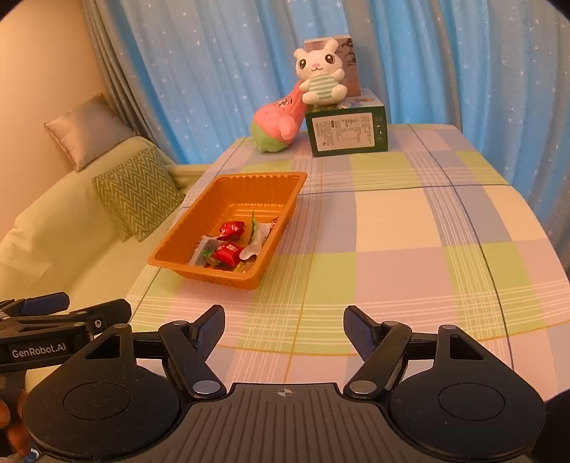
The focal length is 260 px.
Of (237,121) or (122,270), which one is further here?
(237,121)

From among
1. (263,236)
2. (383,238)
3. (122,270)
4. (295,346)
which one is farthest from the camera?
(122,270)

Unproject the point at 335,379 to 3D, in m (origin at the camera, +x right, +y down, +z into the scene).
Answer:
(0.059, 0.156, 0.281)

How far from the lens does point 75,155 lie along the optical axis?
40.83 inches

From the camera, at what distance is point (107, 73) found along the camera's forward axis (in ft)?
3.678

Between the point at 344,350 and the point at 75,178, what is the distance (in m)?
1.432

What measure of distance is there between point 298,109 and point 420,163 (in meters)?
0.379

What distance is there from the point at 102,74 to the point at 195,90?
76.1 centimetres

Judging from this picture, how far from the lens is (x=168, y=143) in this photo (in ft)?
4.671

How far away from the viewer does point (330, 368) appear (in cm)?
29.2

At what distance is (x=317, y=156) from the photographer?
2.219 feet

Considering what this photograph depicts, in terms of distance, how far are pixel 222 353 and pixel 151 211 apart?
3.687 ft

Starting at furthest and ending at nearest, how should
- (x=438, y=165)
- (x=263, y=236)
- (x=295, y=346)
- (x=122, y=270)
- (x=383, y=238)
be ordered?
(x=122, y=270), (x=438, y=165), (x=263, y=236), (x=383, y=238), (x=295, y=346)

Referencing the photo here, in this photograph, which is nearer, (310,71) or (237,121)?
(310,71)

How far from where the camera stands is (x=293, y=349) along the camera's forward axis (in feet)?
1.057

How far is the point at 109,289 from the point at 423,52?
1.551 metres

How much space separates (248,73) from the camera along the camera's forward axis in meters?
0.913

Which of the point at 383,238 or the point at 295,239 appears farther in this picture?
the point at 295,239

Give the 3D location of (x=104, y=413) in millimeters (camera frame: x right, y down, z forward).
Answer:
(-39, 37, 40)

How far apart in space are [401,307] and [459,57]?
83.7 centimetres

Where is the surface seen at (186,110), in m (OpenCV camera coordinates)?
(-0.526, -0.731, 1.234)

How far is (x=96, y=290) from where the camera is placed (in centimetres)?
100.8

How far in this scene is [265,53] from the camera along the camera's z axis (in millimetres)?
836
